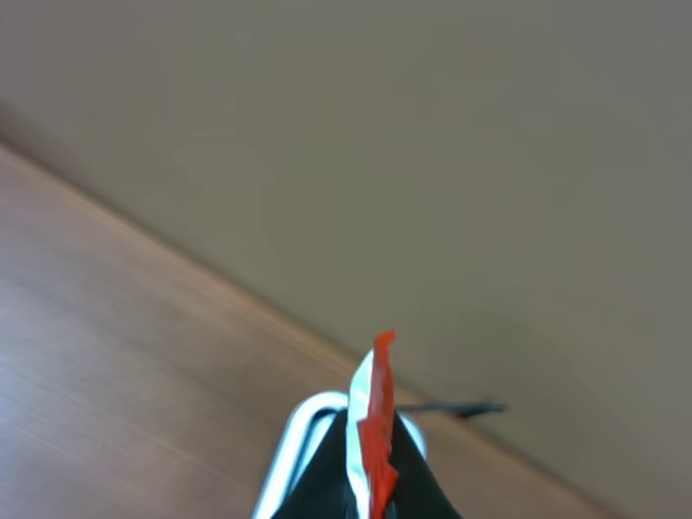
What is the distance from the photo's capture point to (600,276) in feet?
0.875

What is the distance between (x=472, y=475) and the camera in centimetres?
40.2

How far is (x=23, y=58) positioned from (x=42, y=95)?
1.10 inches

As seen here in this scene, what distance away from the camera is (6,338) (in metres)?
0.335

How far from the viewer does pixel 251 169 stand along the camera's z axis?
32.7cm

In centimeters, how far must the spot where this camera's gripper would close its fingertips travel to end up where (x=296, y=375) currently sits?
31.5

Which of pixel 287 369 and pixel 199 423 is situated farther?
pixel 287 369

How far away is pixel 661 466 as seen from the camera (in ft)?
1.160

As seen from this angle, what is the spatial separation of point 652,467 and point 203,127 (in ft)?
1.404

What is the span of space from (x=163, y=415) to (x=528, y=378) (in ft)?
0.890

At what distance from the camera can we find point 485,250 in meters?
0.290

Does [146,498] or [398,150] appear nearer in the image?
[398,150]

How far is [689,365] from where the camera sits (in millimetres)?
281

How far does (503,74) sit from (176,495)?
1.062ft

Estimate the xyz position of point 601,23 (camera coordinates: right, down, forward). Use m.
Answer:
(0.107, -0.099, 0.189)

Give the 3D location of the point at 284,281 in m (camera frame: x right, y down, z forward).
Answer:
(-0.051, 0.019, 0.397)

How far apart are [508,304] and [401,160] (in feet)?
0.404

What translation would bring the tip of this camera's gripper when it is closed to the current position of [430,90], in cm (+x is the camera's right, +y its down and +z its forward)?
(3.9, -12.2, 14.4)

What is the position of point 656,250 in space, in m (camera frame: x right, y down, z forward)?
(0.167, -0.005, 0.241)

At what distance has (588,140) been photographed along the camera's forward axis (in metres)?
0.221

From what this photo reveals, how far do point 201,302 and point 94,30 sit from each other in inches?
8.39

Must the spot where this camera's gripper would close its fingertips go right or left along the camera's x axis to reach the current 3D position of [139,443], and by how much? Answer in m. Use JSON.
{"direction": "left", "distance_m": 0.145}

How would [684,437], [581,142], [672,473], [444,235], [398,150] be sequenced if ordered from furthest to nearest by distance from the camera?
[672,473] → [684,437] → [444,235] → [398,150] → [581,142]

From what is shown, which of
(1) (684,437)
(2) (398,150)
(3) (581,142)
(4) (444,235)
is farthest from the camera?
(1) (684,437)

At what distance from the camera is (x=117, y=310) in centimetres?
37.6

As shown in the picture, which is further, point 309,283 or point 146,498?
point 309,283

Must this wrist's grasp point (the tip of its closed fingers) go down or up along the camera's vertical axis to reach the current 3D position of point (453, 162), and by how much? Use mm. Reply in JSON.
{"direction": "up", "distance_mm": 89}
